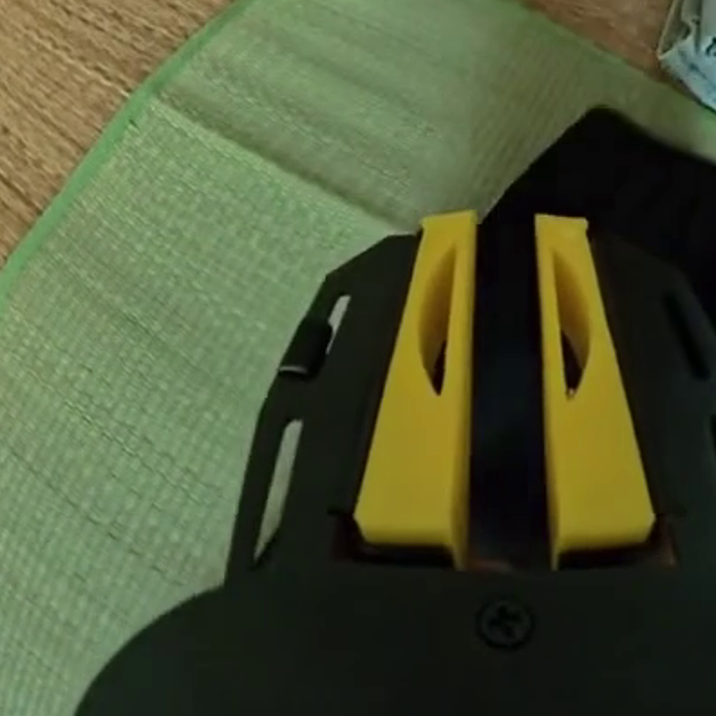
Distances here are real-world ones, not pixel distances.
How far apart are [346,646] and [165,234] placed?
1.146 ft

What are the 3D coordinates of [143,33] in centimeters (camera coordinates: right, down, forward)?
(-20.3, -25.9, 37.2)

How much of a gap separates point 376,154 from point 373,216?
0.158 ft

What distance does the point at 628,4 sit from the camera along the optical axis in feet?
1.135

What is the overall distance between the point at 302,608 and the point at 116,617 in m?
0.361

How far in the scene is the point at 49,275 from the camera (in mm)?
358

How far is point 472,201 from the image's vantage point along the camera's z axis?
337mm

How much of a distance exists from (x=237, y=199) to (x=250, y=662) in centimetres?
33.9

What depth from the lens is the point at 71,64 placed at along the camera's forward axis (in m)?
0.373

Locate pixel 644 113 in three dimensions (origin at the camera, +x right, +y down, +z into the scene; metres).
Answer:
(0.230, -0.198, 0.336)

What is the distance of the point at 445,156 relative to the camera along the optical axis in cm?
34.6

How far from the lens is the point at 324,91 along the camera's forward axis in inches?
14.06

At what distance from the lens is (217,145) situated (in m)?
0.358

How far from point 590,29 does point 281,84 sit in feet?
0.895

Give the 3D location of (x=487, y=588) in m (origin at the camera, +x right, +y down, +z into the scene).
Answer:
(0.013, 0.028, 0.057)

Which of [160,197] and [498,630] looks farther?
[160,197]

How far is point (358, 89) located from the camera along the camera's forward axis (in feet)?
1.167

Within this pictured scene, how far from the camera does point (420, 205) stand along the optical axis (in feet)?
1.124

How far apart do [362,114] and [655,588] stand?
0.369 meters

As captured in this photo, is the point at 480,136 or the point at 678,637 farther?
the point at 480,136
